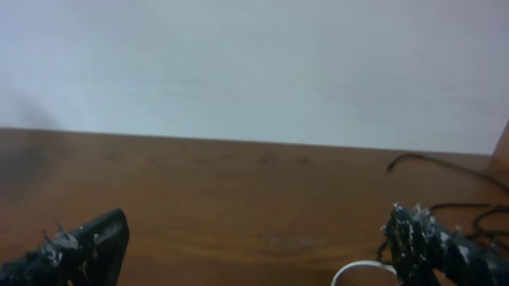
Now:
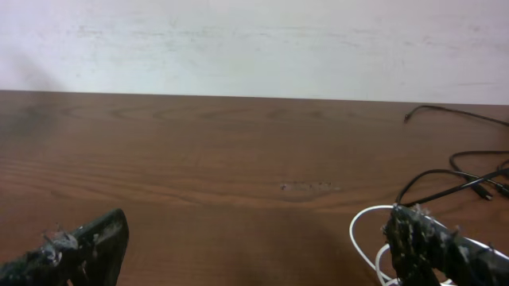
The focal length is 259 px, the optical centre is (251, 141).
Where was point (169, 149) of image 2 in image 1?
[158, 197]
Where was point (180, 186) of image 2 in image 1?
[167, 238]
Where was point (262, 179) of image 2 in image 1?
[247, 232]
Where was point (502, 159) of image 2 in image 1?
[478, 212]
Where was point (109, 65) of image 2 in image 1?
[106, 107]
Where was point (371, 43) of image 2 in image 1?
[355, 95]
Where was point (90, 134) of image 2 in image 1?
[82, 178]
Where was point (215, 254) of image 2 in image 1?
out of view
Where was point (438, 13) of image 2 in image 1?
[414, 72]
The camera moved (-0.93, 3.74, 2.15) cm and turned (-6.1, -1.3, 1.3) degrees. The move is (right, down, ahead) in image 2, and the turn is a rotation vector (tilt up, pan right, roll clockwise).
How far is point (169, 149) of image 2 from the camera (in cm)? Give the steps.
Same point in image 1: (158, 197)
Lens distortion: small
Without the rotation = (158, 197) rotated by (6.1, 1.3, -1.3) degrees = (167, 170)
Parallax in y = 170 - 149 = 21 px
Pixels from centre = 170 - 141 = 29 px
Depth = (focal length · move down - pixels from centre · move ahead) / parallax = (259 · 3.74 - 29 · 2.15) / 21 = (968.66 - 62.35) / 21 = 906.31 / 21 = 43.2 cm
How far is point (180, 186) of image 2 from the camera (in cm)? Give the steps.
Same point in image 1: (167, 238)
Lens distortion: small
Without the rotation = (167, 238) rotated by (6.1, 1.3, -1.3) degrees = (178, 209)
Parallax in y = 209 - 186 = 23 px
Pixels from centre = 209 - 141 = 68 px
Depth = (focal length · move down - pixels from centre · move ahead) / parallax = (259 · 3.74 - 68 · 2.15) / 23 = (968.66 - 146.2) / 23 = 822.46 / 23 = 35.8 cm
